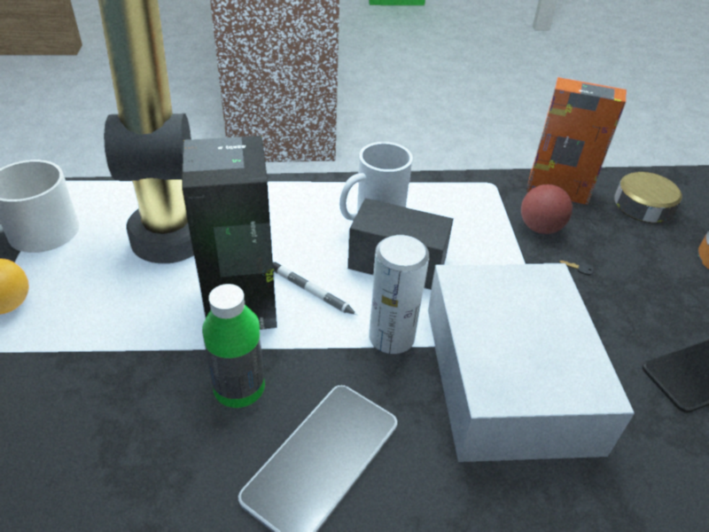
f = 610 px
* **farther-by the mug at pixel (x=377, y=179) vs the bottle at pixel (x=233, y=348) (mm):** 211
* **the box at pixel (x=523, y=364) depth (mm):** 584
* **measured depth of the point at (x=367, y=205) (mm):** 769
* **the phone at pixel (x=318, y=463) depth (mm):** 574
